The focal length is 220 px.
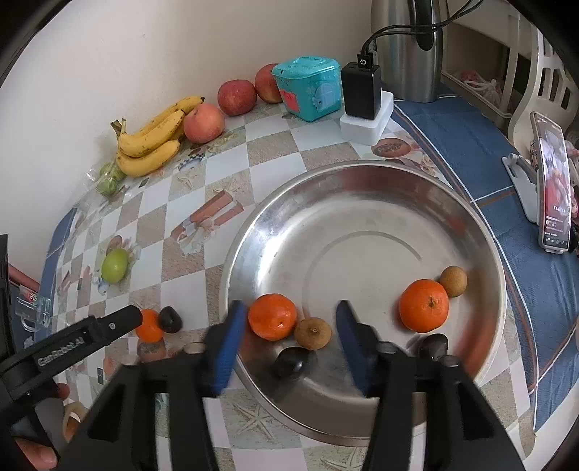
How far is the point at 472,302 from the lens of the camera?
13.4 cm

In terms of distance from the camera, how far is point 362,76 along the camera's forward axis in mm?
171

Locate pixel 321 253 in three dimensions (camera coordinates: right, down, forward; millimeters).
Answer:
(30, 4, 197)

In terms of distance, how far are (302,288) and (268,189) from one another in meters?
0.12

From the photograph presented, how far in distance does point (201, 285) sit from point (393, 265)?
0.608 feet

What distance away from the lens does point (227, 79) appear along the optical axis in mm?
346

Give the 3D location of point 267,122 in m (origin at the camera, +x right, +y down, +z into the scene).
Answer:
(-0.033, -0.200, 0.310)

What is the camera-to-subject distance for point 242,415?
14.9cm

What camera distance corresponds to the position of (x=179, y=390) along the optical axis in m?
0.05

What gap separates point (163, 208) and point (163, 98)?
0.28m

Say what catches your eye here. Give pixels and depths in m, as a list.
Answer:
- steel plate (362,217): 0.200 m
- dark fruit (291,364): 0.140 m
- brown fruit (313,333): 0.147 m
- orange (272,316): 0.154 m

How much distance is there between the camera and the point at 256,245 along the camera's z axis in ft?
0.64

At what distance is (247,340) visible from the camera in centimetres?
15.9

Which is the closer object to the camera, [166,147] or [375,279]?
[375,279]

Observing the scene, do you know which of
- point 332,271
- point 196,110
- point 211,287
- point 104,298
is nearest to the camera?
point 332,271

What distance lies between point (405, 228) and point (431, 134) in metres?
0.17

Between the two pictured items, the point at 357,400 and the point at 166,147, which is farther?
the point at 166,147

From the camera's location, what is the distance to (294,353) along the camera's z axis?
145 millimetres
